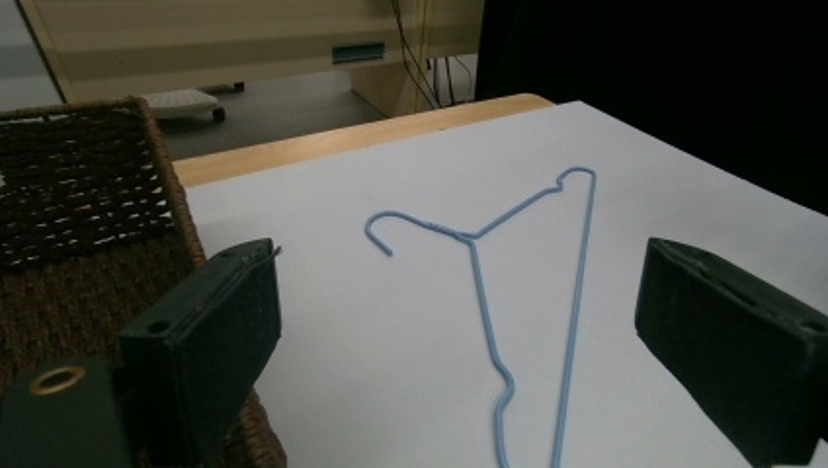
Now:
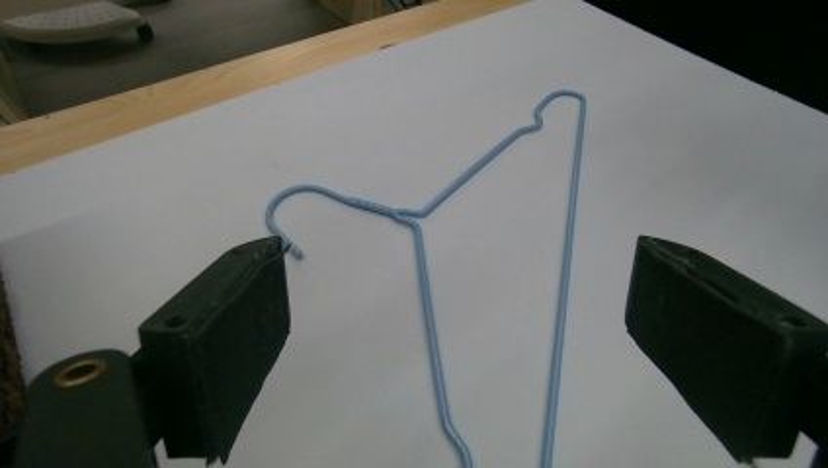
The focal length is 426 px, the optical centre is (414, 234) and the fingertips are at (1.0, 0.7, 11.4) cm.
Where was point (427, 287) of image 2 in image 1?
[480, 281]
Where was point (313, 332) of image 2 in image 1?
[398, 303]
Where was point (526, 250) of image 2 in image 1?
[551, 266]
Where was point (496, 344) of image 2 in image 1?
[530, 320]
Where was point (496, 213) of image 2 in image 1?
[529, 241]
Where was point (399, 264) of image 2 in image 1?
[459, 266]
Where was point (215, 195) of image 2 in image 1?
[329, 212]
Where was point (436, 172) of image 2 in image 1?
[485, 211]
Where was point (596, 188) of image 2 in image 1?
[603, 231]
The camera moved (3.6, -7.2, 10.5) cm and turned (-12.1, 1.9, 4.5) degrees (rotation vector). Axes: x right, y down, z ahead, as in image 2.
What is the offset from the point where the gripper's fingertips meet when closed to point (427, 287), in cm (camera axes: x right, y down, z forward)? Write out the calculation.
In image 1: (480, 281)
Lens distortion: small
Corrected for the turn = (480, 281) rotated by (12.1, -1.9, -4.5) degrees = (466, 186)
Disparity in y = 186 - 287 = -101 px
Pixels from centre = 186 - 234 = -48 px
Depth = (focal length * move down - pixels from centre * move ahead) / disparity = (426 * (-7.2) - (-48) * 10.5) / (-101) = (-3067.2 - (-504)) / (-101) = -2563.2 / (-101) = 25.4 cm
Right of the camera = (x - centre x) * depth / focal length = (427 - 414) * 25.4 / 426 = 0.8 cm
Down from the camera = (y - centre y) * depth / focal length = (287 - 234) * 25.4 / 426 = 3.2 cm
Offset = (right, down, depth) - fingertips = (0.8, 3.2, 25.4) - (1.0, 0.7, 11.4) = (-0.2, 2.5, 14.0) cm
Between the fingers? no
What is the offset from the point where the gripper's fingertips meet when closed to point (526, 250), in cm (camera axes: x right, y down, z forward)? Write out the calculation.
In image 1: (551, 266)
Lens distortion: small
Corrected for the turn = (551, 266) rotated by (12.1, -1.9, -4.5) degrees = (535, 165)
Disparity in y = 165 - 250 = -85 px
Pixels from centre = 165 - 234 = -69 px
Depth = (focal length * move down - pixels from centre * move ahead) / disparity = (426 * (-7.2) - (-69) * 10.5) / (-85) = (-3067.2 - (-724.5)) / (-85) = -2342.7 / (-85) = 27.6 cm
Right of the camera = (x - centre x) * depth / focal length = (526 - 414) * 27.6 / 426 = 7.3 cm
Down from the camera = (y - centre y) * depth / focal length = (250 - 234) * 27.6 / 426 = 1.0 cm
Offset = (right, down, depth) - fingertips = (7.3, 1.0, 27.6) - (1.0, 0.7, 11.4) = (6.3, 0.3, 16.2) cm
Between the fingers? no
